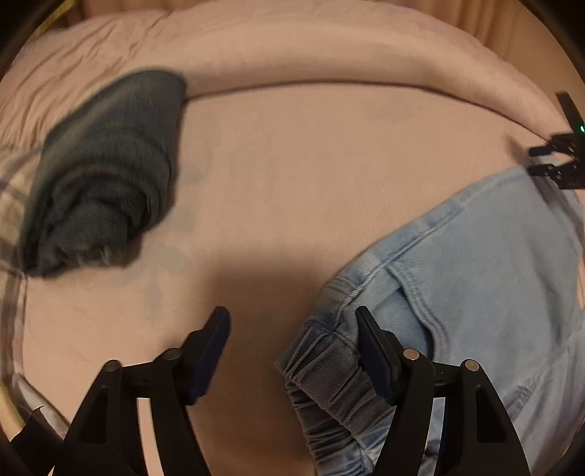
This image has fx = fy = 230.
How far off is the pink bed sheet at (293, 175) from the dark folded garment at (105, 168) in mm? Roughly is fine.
I get 132 mm.
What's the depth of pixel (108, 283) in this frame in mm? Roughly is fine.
That's 130 mm.
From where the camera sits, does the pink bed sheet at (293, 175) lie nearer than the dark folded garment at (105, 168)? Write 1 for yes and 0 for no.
0
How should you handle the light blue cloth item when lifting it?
Pinch a thick bunched fold firmly and lift slowly, since the soft fabric can sag and slip.
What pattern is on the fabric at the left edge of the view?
A plaid or checked pattern
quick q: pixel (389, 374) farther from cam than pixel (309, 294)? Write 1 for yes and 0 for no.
0
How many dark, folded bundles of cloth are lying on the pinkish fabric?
There is one dark folded bundle.
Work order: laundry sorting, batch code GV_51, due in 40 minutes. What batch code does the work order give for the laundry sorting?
The batch code is GV_51.
